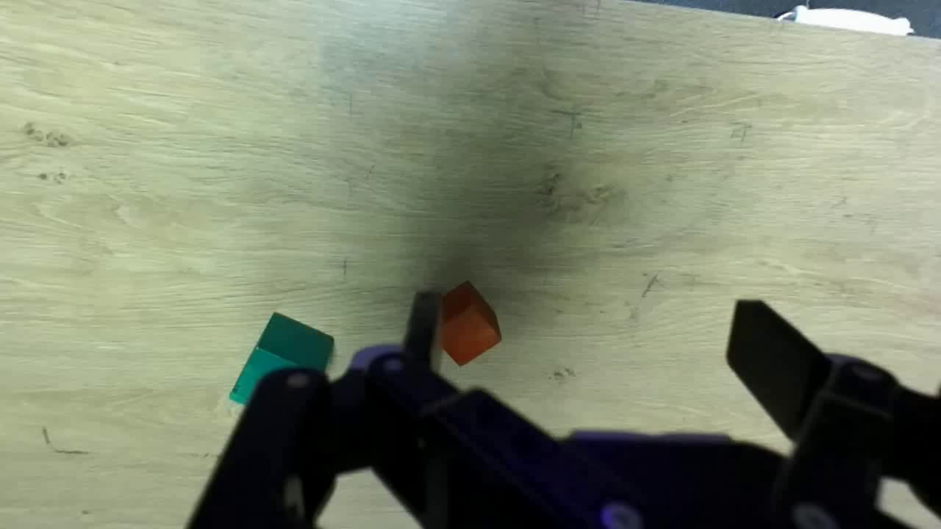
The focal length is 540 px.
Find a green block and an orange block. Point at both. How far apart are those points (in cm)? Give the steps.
Green block: pixel (284, 353), depth ≈ 39.0 cm
Orange block: pixel (470, 331), depth ≈ 39.6 cm
Gap in the image plane ≈ 13.6 cm
Depth gap = 39.6 - 39.0 = 0.6 cm
Total distance = √(gap in the image plane² + depth gap²) = √(13.6² + 0.6²) = 13.6 cm
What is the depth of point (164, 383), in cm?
42.8
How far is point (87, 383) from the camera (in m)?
0.42
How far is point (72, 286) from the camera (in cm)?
38.8
